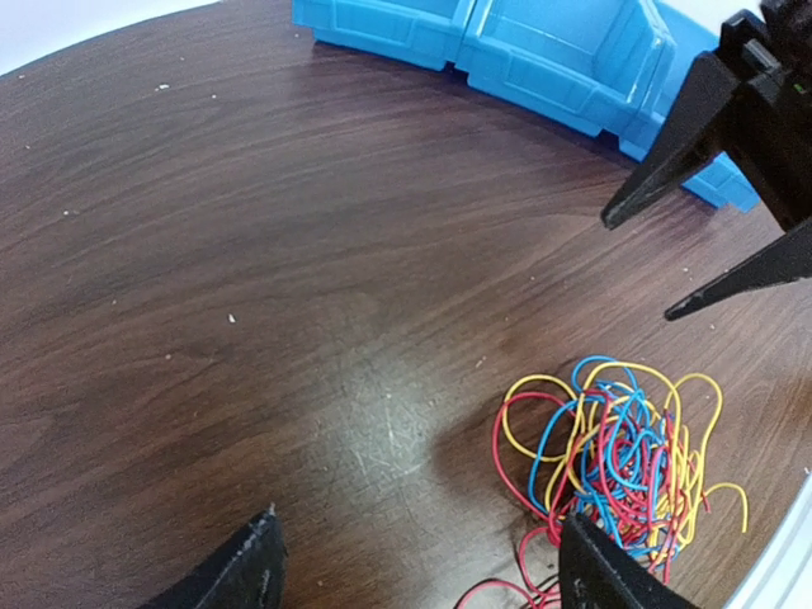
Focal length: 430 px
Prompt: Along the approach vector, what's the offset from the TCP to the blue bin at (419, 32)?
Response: 299 mm.

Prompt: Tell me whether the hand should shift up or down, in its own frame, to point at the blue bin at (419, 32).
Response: Up.

